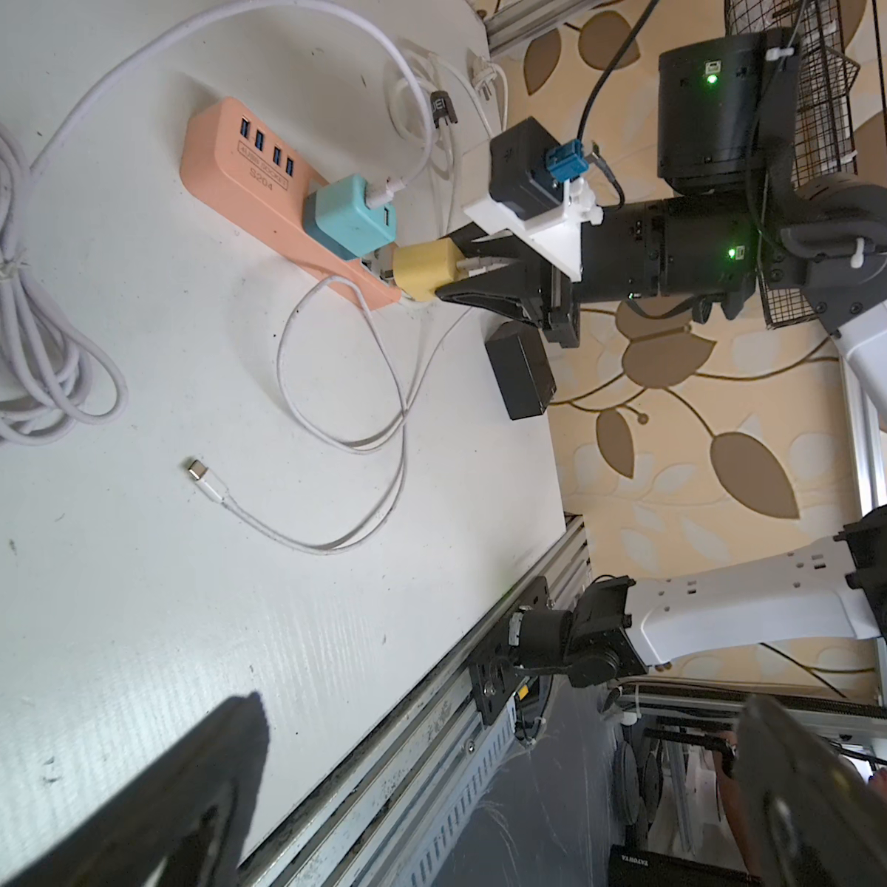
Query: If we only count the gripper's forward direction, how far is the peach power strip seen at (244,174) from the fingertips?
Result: Approx. 253 millimeters.
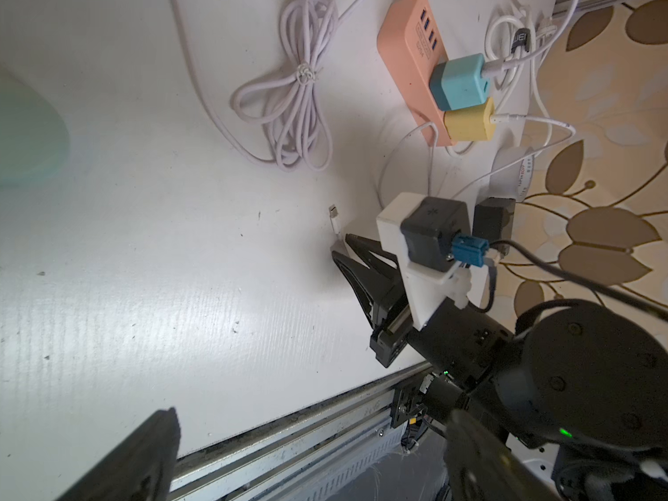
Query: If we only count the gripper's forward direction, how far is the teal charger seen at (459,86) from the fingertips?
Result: Approx. 263 millimeters.
